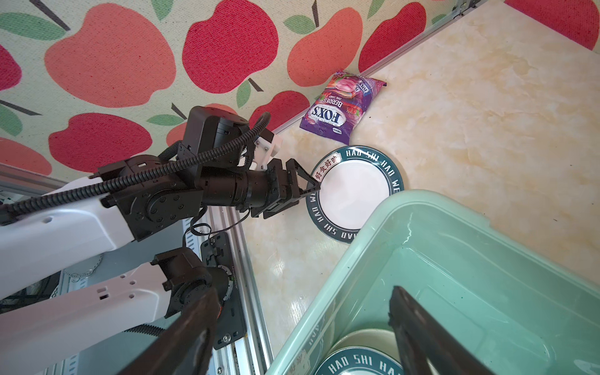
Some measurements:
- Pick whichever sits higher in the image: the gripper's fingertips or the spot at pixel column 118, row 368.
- the gripper's fingertips
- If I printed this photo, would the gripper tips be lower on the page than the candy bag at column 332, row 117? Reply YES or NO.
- YES
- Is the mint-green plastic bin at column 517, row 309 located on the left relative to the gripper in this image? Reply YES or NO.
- NO
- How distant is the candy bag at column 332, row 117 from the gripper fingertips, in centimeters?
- around 41.0 cm
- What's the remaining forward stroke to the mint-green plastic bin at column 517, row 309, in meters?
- around 0.097 m
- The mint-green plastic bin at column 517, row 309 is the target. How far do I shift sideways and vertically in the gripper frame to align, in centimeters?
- right by 25.3 cm / down by 14.8 cm
